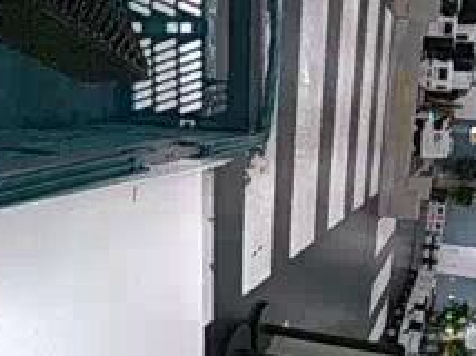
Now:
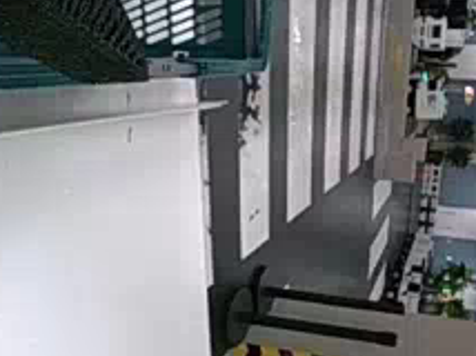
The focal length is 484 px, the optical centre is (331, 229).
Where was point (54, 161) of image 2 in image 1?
[58, 224]
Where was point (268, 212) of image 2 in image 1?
[271, 248]
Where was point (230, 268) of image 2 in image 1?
[230, 303]
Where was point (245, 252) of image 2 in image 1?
[247, 288]
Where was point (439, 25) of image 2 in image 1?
[445, 67]
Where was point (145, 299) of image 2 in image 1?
[141, 354]
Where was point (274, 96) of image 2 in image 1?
[281, 135]
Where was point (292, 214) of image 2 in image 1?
[295, 250]
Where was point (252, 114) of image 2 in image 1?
[259, 152]
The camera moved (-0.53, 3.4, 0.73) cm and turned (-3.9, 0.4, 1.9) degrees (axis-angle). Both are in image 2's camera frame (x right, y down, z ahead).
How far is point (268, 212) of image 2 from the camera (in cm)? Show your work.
In image 1: (271, 248)
Lens distortion: small
Corrected for the turn = (271, 248) rotated by (3.9, -0.4, -1.9) degrees = (268, 217)
Parallax in y = 217 − 212 = 5 px, too small to triangulate
Depth by eye ≈ 299.9 cm
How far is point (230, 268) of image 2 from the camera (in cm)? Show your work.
In image 1: (230, 303)
Lens distortion: small
Corrected for the turn = (230, 303) rotated by (3.9, -0.4, -1.9) degrees = (229, 273)
Parallax in y = 273 − 268 = 5 px, too small to triangulate
Depth by eye ≈ 256.8 cm
